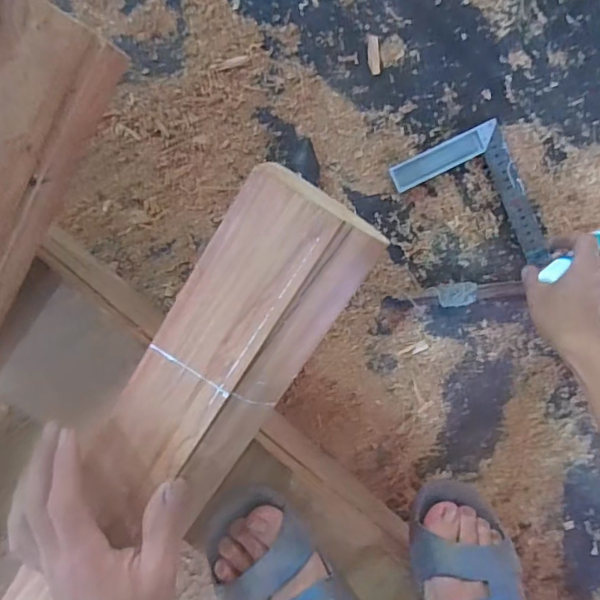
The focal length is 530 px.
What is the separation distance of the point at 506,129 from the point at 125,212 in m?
0.459

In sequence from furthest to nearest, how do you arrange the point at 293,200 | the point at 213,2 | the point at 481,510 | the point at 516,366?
the point at 516,366
the point at 213,2
the point at 481,510
the point at 293,200

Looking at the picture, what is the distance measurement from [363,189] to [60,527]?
1.506ft

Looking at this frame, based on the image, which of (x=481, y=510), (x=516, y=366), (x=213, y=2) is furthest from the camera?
(x=516, y=366)

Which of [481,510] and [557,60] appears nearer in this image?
[481,510]

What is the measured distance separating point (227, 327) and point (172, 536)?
15.0 centimetres

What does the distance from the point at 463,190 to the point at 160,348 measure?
0.432 metres

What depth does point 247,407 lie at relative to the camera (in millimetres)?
370

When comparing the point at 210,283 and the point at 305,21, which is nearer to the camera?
the point at 210,283

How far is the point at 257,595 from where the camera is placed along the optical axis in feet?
1.489

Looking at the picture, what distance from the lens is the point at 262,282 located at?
33.0cm

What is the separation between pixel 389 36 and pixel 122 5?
30.2 centimetres

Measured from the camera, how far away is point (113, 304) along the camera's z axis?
49.6 centimetres

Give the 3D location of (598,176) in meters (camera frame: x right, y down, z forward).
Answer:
(0.355, -0.147, 0.630)

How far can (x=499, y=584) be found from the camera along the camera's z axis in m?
0.471

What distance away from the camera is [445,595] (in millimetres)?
459

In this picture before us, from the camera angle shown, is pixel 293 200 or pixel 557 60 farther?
pixel 557 60

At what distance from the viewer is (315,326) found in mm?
355

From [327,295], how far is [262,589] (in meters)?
0.277

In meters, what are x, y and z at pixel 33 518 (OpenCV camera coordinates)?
(-0.174, 0.143, 0.346)

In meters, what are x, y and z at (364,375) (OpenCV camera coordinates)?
(0.080, 0.093, 0.654)

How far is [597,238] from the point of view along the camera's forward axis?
0.590 m

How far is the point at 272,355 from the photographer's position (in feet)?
1.163
